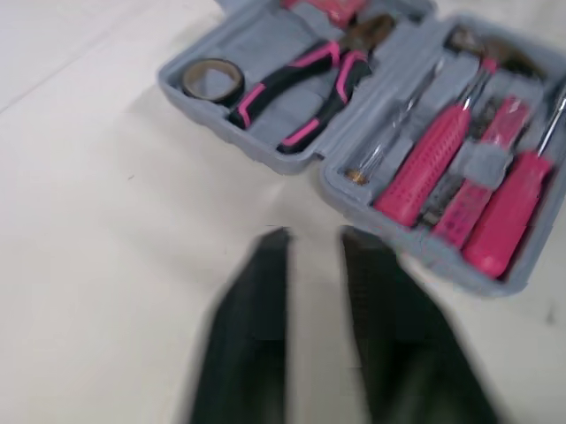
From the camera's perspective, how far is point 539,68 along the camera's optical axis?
25.1 centimetres

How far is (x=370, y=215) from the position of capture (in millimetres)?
187

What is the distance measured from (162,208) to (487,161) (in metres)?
0.194

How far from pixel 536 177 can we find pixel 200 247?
197 mm

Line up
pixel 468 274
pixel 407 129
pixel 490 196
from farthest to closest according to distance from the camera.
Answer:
1. pixel 407 129
2. pixel 490 196
3. pixel 468 274

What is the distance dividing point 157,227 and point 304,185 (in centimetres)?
8.6

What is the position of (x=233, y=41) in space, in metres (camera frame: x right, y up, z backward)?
(-0.038, 0.123, -0.251)

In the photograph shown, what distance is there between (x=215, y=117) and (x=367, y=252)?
0.158m

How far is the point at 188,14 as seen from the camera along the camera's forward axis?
275 millimetres

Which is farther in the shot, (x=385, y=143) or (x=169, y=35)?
(x=169, y=35)

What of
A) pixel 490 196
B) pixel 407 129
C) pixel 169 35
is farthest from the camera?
pixel 169 35

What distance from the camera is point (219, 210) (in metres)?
0.198

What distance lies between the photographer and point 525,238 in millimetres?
186

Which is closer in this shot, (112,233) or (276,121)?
(112,233)

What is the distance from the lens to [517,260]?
0.591 feet

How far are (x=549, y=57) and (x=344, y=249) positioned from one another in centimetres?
26.8

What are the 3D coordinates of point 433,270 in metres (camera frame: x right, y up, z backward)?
(0.079, -0.032, -0.188)

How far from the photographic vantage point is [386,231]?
18.8 cm

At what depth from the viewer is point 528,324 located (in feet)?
0.602

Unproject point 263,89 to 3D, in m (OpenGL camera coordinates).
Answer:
(-0.014, 0.079, -0.224)

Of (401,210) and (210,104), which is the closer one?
(401,210)

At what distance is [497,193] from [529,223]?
2.3 centimetres

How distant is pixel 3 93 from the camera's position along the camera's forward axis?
0.228 m
